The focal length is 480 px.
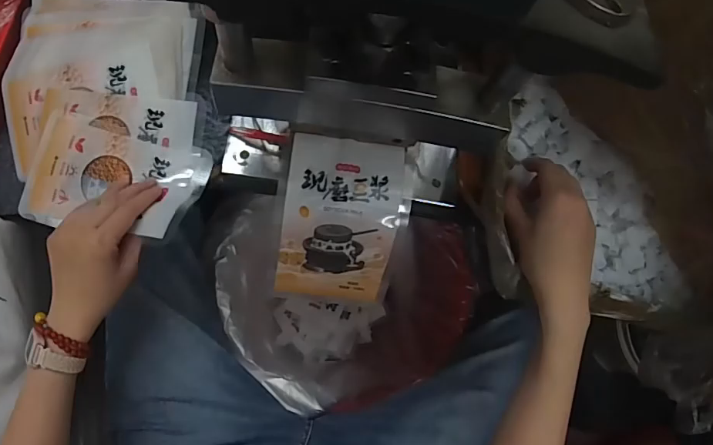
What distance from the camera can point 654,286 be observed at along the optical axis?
39.7 centimetres

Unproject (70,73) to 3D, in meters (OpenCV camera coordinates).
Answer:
(-0.262, -0.151, 0.376)

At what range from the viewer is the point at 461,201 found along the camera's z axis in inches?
17.63

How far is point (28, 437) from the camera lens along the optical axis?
0.29 metres

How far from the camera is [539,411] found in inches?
13.55

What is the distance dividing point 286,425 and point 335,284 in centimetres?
20.4

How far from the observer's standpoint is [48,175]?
0.37 meters

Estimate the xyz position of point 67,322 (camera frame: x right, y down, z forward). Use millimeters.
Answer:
(-230, 78, 324)

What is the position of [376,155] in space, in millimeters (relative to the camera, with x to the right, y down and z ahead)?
(18, -55, 389)

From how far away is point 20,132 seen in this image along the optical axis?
14.34 inches

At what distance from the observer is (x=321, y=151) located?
0.39 m

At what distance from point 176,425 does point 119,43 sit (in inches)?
15.57

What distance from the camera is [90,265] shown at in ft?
1.06

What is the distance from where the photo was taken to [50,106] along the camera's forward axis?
371 mm
